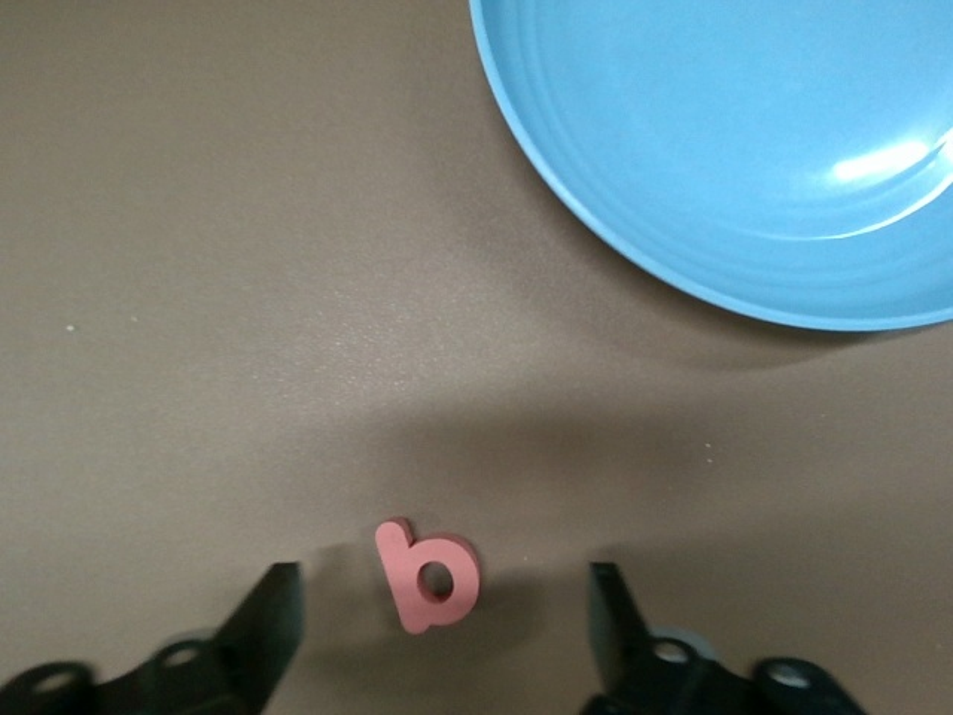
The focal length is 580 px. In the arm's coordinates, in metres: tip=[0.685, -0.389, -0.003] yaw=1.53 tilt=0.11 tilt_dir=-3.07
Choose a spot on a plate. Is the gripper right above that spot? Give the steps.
Plate: pixel (755, 148)
Where the gripper would land: (444, 582)
Error right in the picture ≈ 0.094 m
Error up in the picture ≈ 0.124 m
Picture right, in the arm's axes = (cos(yaw), sin(yaw)) = (cos(1.53), sin(1.53)) = (0.041, 0.999)
Picture up, in the arm's axes = (-sin(yaw), cos(yaw)) = (-0.999, 0.041)
Move = error right · picture right + error up · picture up = 0.094 · (0.041, 0.999) + 0.124 · (-0.999, 0.041) = (-0.120, 0.099) m
New position = tip + move = (0.685, -0.389) + (-0.120, 0.099) = (0.565, -0.290) m
Length of the move = √((-0.120)² + 0.099²) = 0.156 m
Lined up (within 0.02 m)? 0.156 ≥ 0.02, so no
